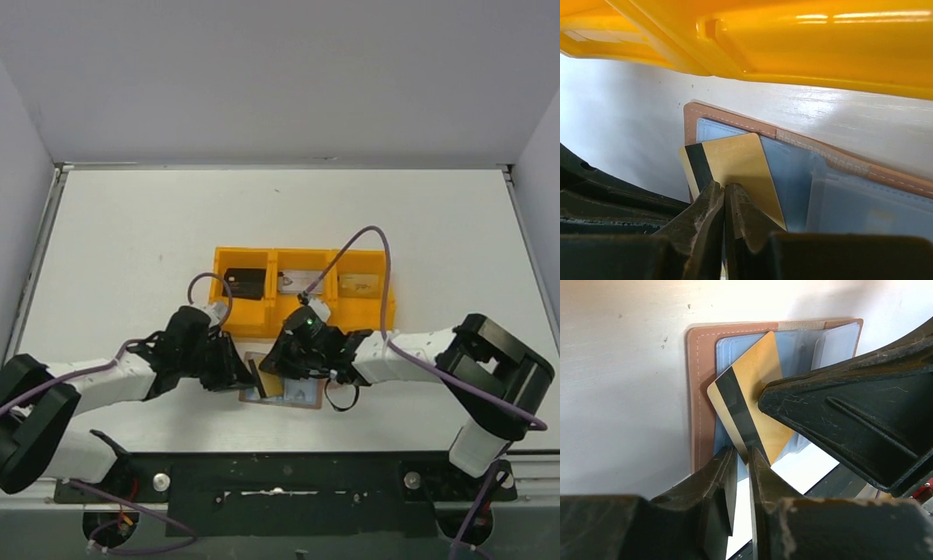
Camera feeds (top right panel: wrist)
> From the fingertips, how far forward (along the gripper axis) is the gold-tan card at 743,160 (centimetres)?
0.7 cm
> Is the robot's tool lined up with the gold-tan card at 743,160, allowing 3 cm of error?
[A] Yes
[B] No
[A]
